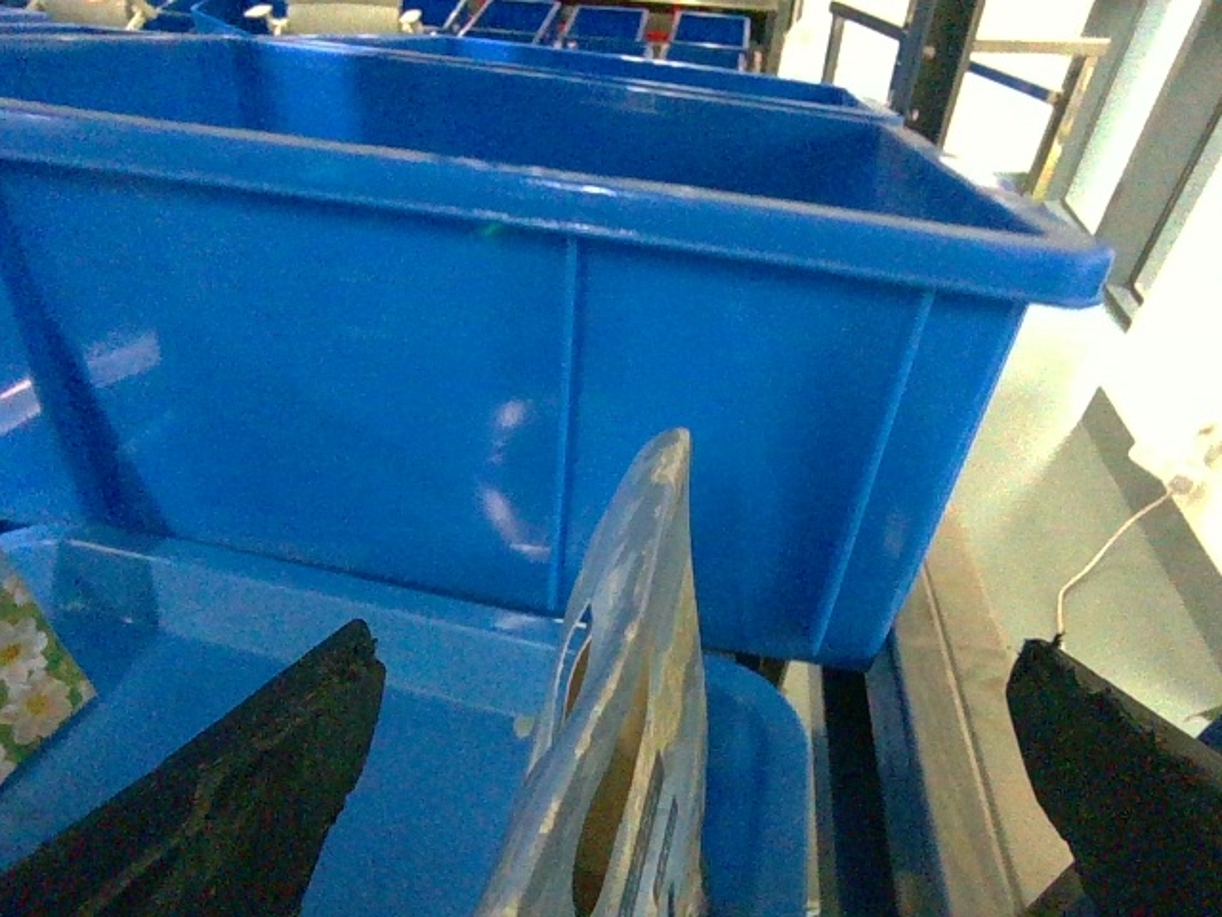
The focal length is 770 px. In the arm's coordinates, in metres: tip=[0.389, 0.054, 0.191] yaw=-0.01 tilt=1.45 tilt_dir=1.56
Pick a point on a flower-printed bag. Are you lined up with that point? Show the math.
Flower-printed bag: at (44, 686)
Where the gripper would land if it went straight down: (670, 831)
Offset right in the image: about -0.203 m
Offset up in the image: about 0.090 m
Image right, in the arm's axes = (cos(yaw), sin(yaw)) = (cos(-0.01), sin(-0.01)) = (1.000, -0.010)
Image up, in the arm's axes = (-sin(yaw), cos(yaw)) = (0.010, 1.000)
Move = offset right * image right + offset up * image up = -0.203 * (1.000, -0.010) + 0.090 * (0.010, 1.000) = (-0.202, 0.092) m
Goal = tip + move = (0.389, 0.054) + (-0.202, 0.092) = (0.187, 0.146) m
Distance to move = sqrt((-0.202)^2 + 0.092^2) = 0.222 m
Lined up (within 0.02 m)? 0.222 >= 0.02, so no
